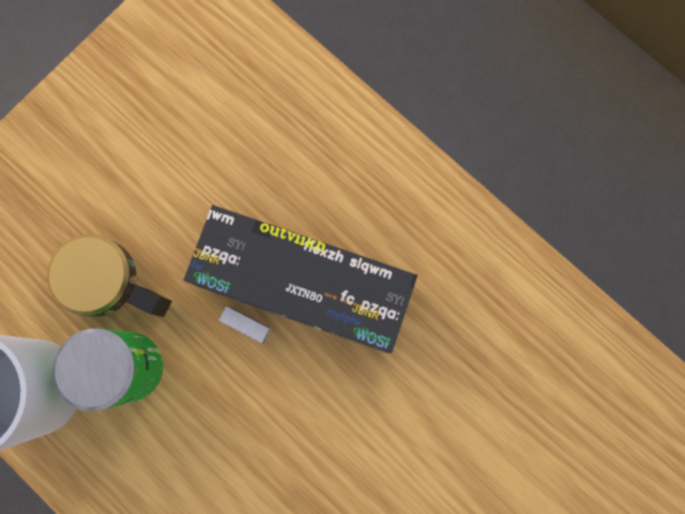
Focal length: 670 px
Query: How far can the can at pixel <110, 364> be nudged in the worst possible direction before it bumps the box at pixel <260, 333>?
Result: Roughly 7.0 cm
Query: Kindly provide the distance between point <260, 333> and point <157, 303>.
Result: Roughly 10.9 cm
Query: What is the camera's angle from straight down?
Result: Roughly 8°
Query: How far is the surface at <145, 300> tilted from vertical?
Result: Roughly 90°
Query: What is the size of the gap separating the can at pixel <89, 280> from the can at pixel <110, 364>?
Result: Roughly 2.3 cm
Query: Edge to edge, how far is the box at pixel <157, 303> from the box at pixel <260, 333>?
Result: Roughly 5.7 cm
